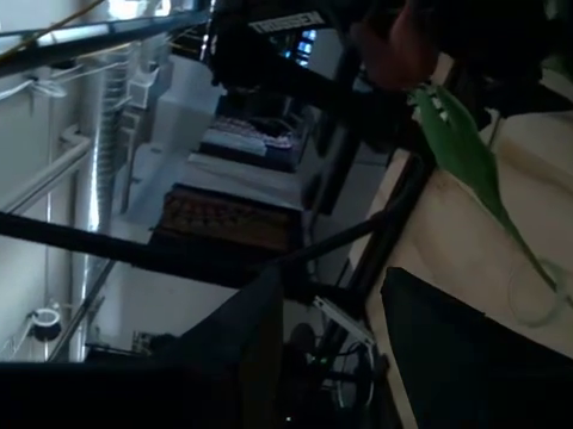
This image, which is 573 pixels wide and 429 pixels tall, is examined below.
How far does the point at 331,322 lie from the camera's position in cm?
88.2

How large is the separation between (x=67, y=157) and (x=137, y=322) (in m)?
2.342

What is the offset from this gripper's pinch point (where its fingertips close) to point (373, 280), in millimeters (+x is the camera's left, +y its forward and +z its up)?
(-164, 682, -117)

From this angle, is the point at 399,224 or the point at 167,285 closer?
the point at 399,224

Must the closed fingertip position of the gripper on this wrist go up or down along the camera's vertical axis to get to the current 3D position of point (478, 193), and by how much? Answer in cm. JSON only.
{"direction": "up", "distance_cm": 3.2}

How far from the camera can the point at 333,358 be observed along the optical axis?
89.3 cm

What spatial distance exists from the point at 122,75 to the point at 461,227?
16.790ft

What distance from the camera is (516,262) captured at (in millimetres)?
442

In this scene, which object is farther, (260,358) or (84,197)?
(84,197)

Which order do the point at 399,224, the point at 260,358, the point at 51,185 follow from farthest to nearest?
1. the point at 51,185
2. the point at 399,224
3. the point at 260,358

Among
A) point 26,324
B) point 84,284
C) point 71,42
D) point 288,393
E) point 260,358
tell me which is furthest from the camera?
point 84,284

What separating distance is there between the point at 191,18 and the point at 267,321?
5.319 metres

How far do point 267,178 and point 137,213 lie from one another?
1.939 metres

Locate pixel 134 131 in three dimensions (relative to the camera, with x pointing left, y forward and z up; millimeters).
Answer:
(2054, 5311, 1123)

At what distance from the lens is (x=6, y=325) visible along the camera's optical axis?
408.6cm

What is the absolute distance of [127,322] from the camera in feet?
17.157

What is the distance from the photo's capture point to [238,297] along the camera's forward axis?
0.272ft

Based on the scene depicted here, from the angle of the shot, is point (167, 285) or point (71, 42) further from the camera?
point (167, 285)

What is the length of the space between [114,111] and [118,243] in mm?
4744

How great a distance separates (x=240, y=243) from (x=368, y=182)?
284.7 centimetres

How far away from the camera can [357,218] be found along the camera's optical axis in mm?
995

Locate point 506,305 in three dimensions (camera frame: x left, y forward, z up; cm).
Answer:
(-25.8, 44.1, -10.7)

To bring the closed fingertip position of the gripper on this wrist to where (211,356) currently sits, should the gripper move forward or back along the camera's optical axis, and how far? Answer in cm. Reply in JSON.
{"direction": "back", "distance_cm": 4.9}

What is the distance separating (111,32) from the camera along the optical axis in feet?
9.977

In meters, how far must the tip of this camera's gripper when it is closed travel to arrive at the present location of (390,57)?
0.158

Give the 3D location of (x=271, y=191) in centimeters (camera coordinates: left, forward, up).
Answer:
(17.5, 472.1, 28.2)

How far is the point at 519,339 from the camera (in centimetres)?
6.3
